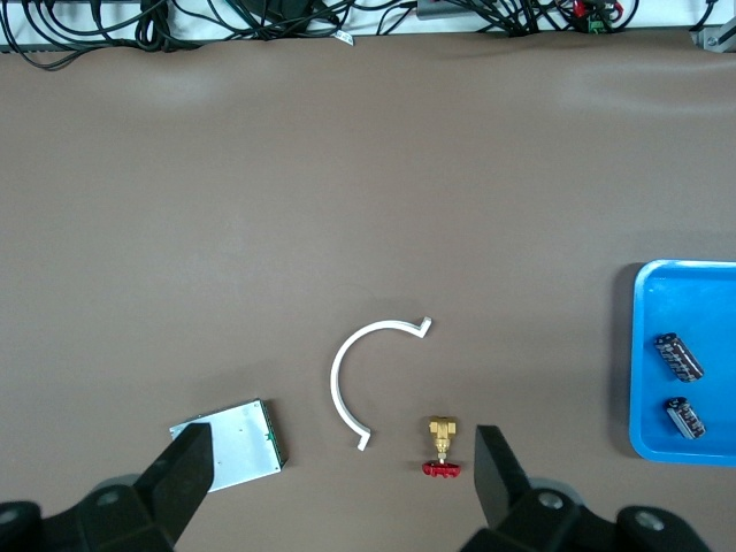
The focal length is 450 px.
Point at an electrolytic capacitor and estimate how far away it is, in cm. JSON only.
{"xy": [679, 357], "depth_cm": 57.1}
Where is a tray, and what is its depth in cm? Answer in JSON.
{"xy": [685, 298], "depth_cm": 60.2}
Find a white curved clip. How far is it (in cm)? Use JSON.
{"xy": [389, 324], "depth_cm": 59.8}
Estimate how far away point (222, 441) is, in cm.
59.2
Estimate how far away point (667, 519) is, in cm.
9.4
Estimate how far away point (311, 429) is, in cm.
62.4
